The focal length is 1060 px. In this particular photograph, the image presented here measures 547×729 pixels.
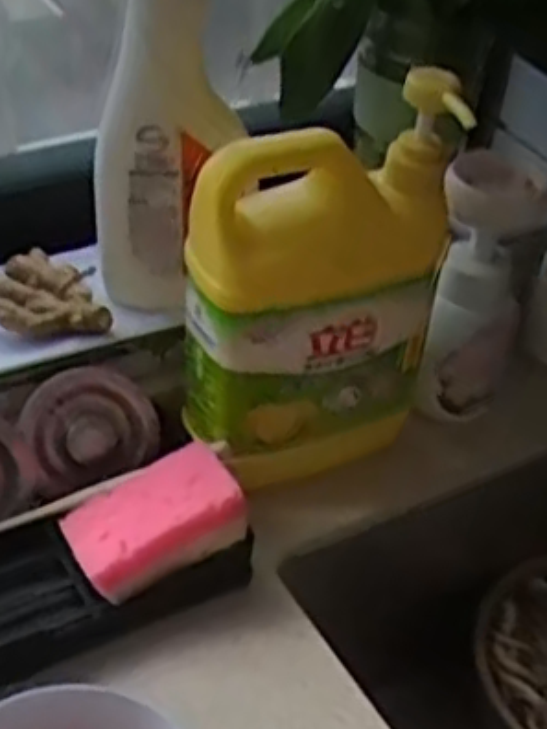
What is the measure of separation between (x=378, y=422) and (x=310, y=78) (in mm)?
220

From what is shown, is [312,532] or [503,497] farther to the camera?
[503,497]

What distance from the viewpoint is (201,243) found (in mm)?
560

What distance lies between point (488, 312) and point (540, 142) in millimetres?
172

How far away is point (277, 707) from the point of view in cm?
54.0

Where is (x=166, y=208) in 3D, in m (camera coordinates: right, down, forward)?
(-0.062, -0.090, 0.629)

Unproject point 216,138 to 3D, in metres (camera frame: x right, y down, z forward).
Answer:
(-0.032, -0.127, 0.611)

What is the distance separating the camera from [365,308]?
1.945 feet

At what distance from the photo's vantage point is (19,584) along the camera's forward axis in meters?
0.58

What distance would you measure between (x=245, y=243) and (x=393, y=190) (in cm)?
9.3

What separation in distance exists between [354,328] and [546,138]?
0.28 metres

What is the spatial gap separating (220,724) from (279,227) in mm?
258

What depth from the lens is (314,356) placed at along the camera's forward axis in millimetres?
598

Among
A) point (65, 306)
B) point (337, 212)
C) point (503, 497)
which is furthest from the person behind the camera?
point (503, 497)

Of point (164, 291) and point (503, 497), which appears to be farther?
point (503, 497)

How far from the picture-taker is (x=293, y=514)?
659mm

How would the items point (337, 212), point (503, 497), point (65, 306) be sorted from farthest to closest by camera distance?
point (503, 497), point (65, 306), point (337, 212)

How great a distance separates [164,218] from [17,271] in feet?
0.35

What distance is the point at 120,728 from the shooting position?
47.1 cm

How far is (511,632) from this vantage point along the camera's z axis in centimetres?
77.2

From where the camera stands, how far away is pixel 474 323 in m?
0.70

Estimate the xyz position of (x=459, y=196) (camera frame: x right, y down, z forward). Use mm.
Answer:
(110, -99, 636)

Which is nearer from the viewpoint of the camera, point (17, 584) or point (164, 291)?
point (17, 584)
